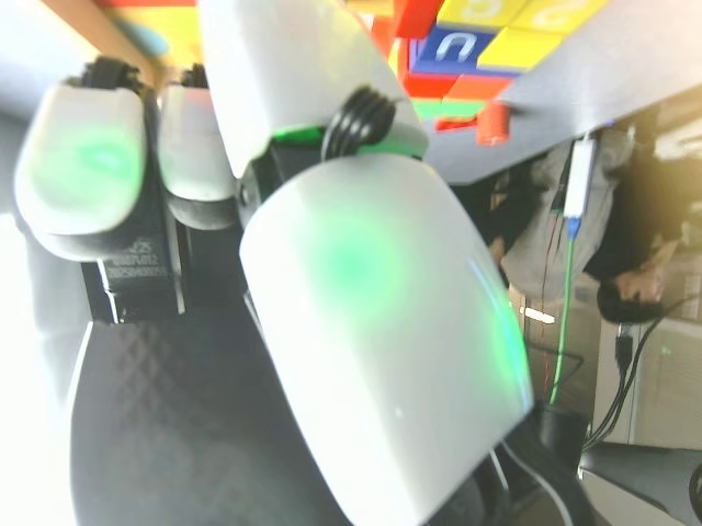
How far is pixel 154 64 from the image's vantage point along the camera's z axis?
22.1cm

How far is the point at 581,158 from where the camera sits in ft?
1.357

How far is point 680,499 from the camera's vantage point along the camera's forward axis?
35.4 centimetres

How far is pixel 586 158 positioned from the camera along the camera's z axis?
412 mm
